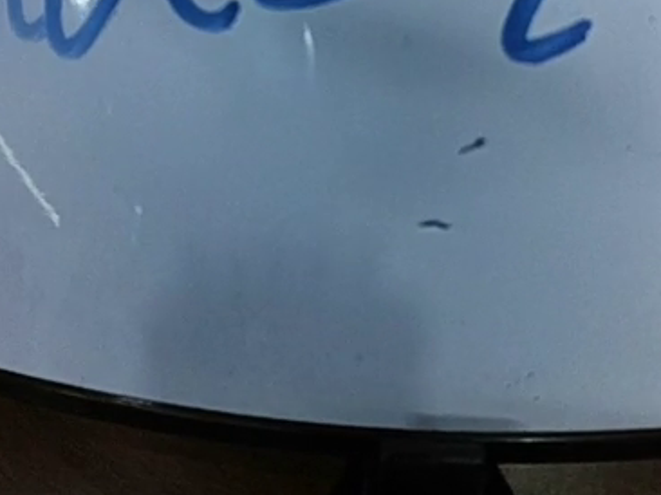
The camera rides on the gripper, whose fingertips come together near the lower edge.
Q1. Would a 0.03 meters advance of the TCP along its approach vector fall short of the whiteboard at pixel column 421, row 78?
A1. no

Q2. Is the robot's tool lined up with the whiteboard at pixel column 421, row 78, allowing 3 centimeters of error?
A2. no

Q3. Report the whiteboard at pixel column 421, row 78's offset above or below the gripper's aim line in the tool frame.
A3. up 0.063 meters

